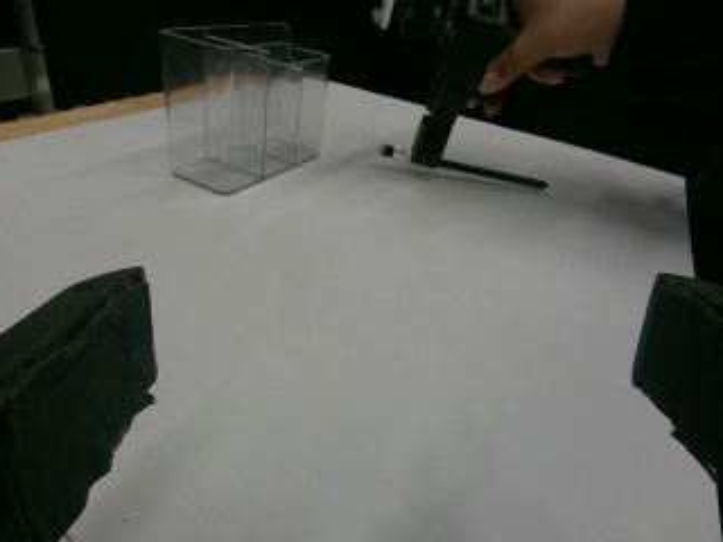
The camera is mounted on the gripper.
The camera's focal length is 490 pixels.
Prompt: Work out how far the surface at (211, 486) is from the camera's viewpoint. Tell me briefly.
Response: 170 mm, roughly.

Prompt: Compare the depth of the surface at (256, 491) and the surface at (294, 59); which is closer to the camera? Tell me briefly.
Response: The closer one is the surface at (256, 491).

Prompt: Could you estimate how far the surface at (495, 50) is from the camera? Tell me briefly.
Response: About 349 mm.

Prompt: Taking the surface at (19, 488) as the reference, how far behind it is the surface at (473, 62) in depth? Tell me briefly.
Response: Estimated 294 mm.

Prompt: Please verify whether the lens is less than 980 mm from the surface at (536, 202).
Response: Yes

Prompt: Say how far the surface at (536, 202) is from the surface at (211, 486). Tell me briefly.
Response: About 358 mm, straight-line.

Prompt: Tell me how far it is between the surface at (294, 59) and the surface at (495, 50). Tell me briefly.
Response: 156 mm

